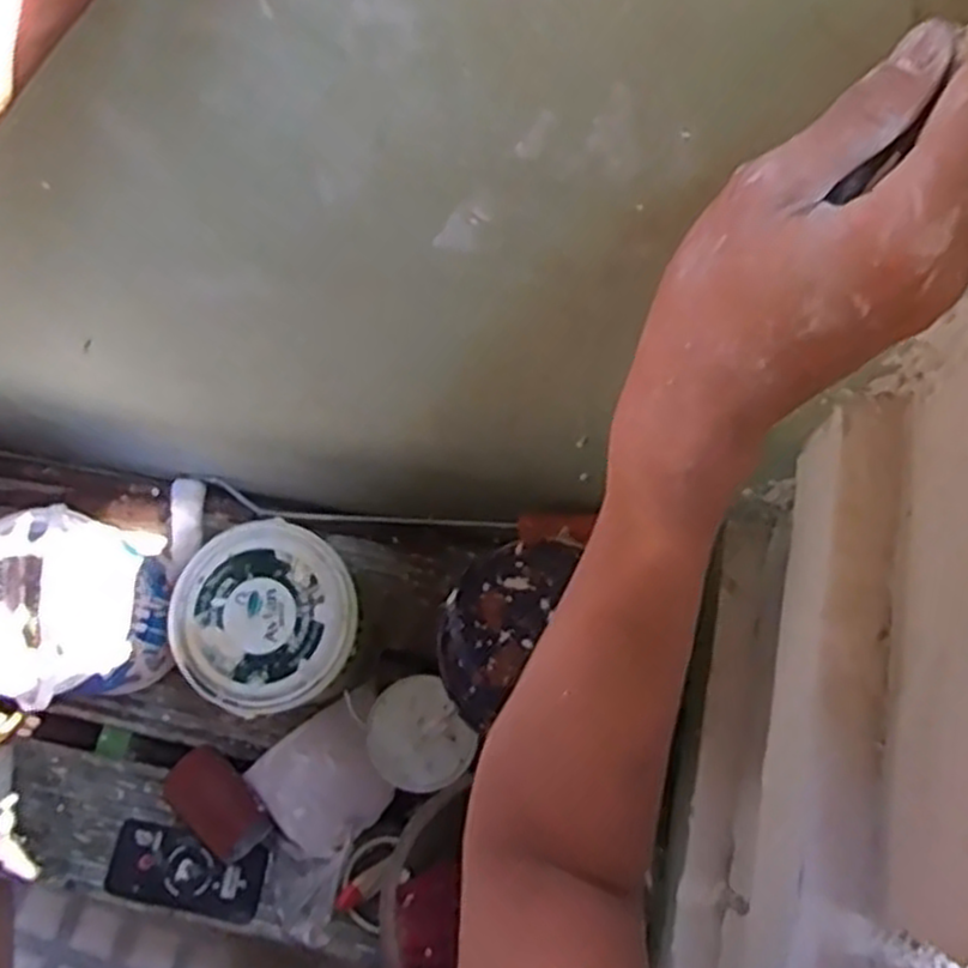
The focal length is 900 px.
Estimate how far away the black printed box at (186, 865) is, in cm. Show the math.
Opposite edges: (112, 854), (262, 887)
Real size ≈ 16.3 cm
Size in pixels = √((262 - 112)² + (887 - 854)²) = 154 px
Depth = focal length × real size / size in pixels = 900 × 16.3 / 154 = 95.3 cm
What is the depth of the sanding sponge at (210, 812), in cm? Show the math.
Opposite edges: (178, 761), (254, 846)
Real size ≈ 12.2 cm
Size in pixels = √((254 - 178)² + (846 - 761)²) = 114 px
Depth = focal length × real size / size in pixels = 900 × 12.2 / 114 = 96.3 cm
